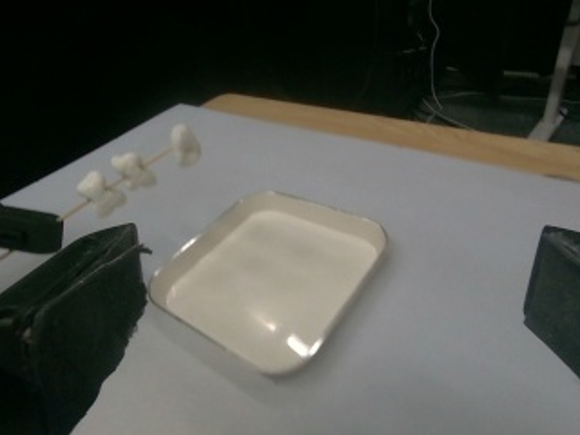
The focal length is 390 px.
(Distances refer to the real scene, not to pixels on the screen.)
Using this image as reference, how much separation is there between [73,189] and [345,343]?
39.9 centimetres

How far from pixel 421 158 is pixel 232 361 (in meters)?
0.276

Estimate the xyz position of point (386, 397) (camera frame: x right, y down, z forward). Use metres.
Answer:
(0.056, 0.104, 0.225)

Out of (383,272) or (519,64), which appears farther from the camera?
(519,64)

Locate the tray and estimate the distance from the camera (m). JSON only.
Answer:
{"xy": [363, 232], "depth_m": 0.321}

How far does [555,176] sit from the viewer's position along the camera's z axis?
1.233 feet

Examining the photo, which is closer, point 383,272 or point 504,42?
point 383,272

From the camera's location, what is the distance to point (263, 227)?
1.184 ft

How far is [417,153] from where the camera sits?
41.6cm

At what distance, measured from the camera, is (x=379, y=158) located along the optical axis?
0.420 metres

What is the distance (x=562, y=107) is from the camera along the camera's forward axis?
1.571m

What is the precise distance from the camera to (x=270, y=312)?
0.285 metres

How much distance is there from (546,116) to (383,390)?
5.384ft

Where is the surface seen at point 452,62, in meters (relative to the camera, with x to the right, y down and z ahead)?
(0.718, -0.686, 1.731)

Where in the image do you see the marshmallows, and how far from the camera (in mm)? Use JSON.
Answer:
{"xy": [131, 169], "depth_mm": 243}

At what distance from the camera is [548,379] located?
217 mm

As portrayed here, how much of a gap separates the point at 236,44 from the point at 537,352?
116.1cm

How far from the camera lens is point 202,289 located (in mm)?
315

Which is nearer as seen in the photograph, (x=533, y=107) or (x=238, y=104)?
(x=238, y=104)
